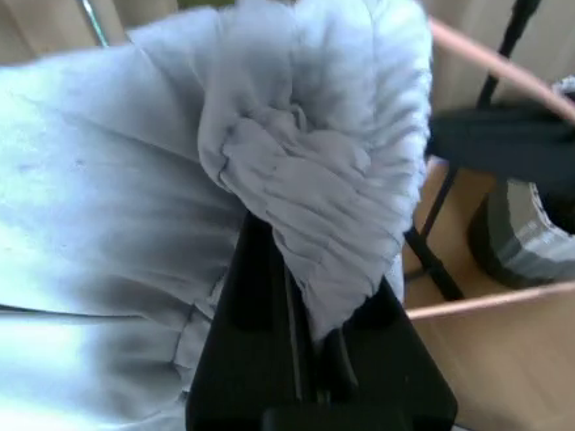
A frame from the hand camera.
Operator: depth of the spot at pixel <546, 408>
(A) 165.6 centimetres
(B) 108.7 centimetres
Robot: B
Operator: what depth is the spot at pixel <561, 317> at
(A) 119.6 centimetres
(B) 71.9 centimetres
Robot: A
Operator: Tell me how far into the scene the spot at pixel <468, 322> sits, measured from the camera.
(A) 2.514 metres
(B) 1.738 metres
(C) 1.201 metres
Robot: C
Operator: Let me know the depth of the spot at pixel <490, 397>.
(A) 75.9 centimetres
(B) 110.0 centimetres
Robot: B
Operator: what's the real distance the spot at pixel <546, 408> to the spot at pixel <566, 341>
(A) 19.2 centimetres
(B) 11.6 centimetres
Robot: A
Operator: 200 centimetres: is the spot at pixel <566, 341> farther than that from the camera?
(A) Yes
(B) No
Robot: B
